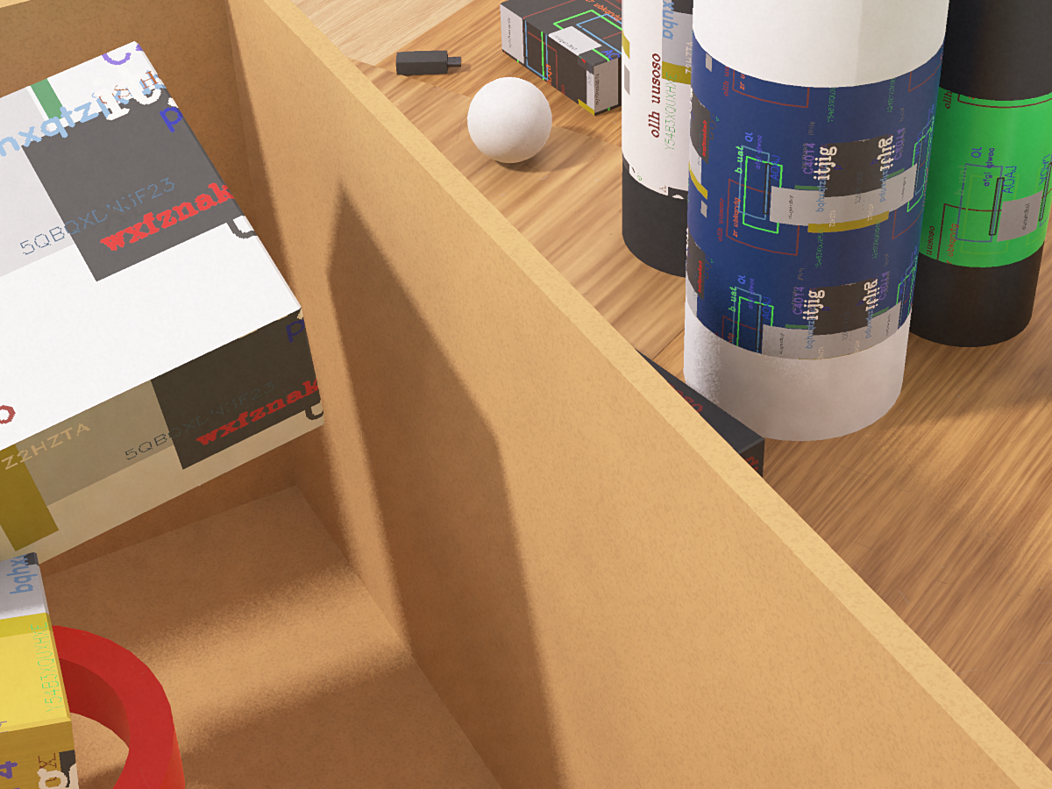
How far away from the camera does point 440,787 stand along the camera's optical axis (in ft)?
1.92

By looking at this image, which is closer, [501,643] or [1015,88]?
[501,643]

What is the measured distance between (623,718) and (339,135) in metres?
0.18

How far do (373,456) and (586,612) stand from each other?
14.7cm

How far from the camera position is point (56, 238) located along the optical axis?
1.507ft

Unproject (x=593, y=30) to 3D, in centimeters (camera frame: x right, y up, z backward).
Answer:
(3.3, 18.1, -92.1)

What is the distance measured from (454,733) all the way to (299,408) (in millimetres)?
164

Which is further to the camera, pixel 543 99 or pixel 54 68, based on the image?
pixel 543 99

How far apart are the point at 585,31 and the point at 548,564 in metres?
0.50

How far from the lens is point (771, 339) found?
688mm

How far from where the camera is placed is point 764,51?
61.8 cm

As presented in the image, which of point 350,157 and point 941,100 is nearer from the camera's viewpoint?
point 350,157

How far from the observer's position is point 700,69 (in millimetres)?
649

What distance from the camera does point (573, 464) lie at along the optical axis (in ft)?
1.44

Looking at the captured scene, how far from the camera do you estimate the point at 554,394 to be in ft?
1.43

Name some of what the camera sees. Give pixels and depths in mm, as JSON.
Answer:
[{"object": "plug", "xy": [425, 62], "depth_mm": 944}]

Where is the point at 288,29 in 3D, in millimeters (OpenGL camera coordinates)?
(-67, 104, -526)

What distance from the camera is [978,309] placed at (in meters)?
0.75
